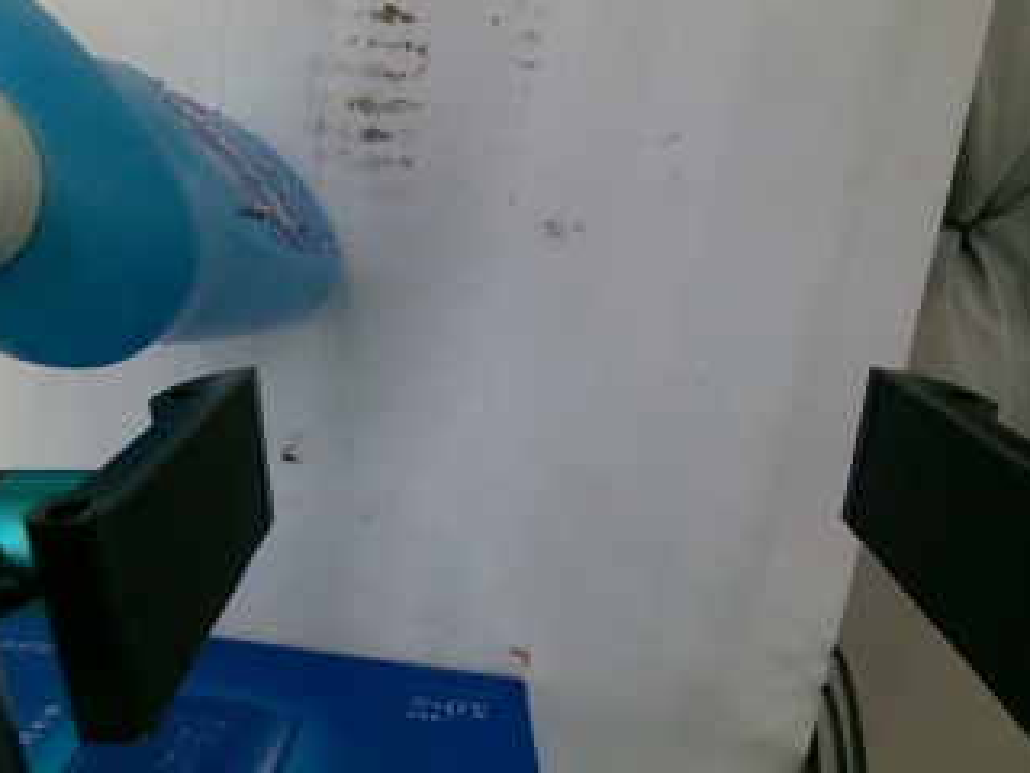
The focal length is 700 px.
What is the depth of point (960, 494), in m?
0.084
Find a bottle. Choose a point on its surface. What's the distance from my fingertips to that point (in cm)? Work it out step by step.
Where the fingertips would meet: at (555, 433), depth ≈ 11.4 cm
Bottle: at (72, 210), depth ≈ 10.9 cm
Ahead = object depth - fingertip depth = 10.9 - 11.4 = -0.5 cm
Right of the fingertips ≈ -7.6 cm
Down from the fingertips ≈ -3.5 cm
Total distance = √(ahead² + right² + down²) = √((-0.5)² + (-7.6)² + (-3.5)²) = 8.4 cm
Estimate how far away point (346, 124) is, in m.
0.272
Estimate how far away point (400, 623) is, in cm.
30.8
